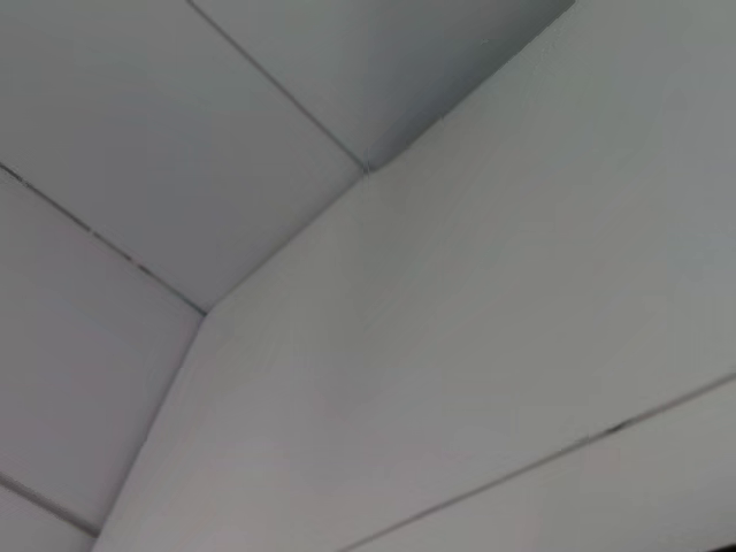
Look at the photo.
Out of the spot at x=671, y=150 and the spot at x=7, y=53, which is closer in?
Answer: spot at x=671, y=150
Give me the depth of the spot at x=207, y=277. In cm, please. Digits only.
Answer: 113
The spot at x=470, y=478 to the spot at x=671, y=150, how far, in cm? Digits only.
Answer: 25
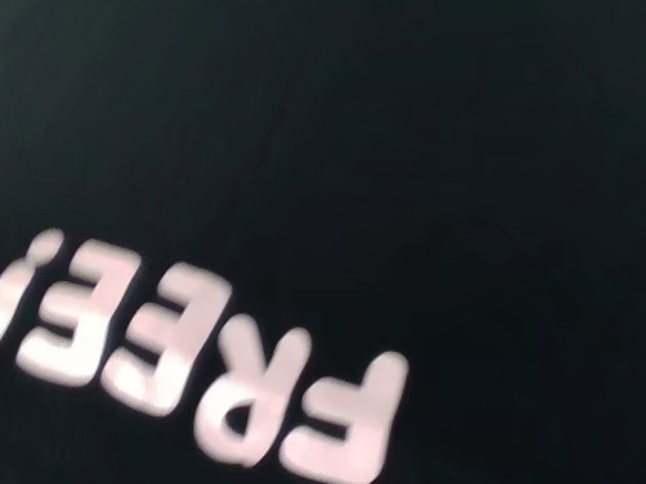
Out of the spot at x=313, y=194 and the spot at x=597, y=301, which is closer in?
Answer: spot at x=597, y=301
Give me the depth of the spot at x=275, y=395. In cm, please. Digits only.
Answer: 33
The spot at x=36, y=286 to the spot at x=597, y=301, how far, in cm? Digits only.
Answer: 22
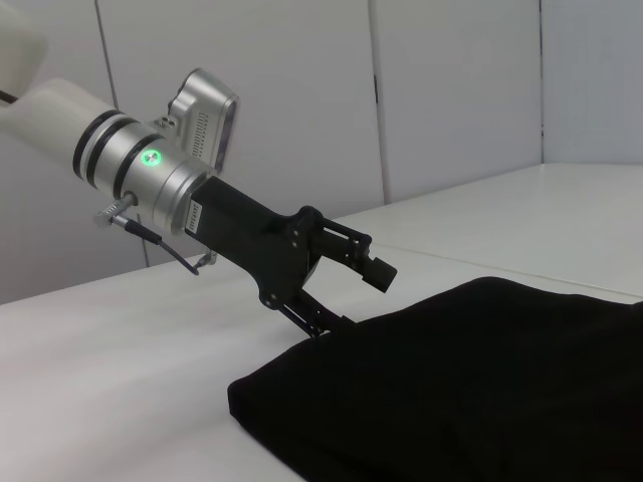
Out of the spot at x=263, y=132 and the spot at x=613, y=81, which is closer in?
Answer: spot at x=263, y=132
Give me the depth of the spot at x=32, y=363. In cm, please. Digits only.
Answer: 53
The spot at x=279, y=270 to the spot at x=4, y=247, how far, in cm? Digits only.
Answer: 55
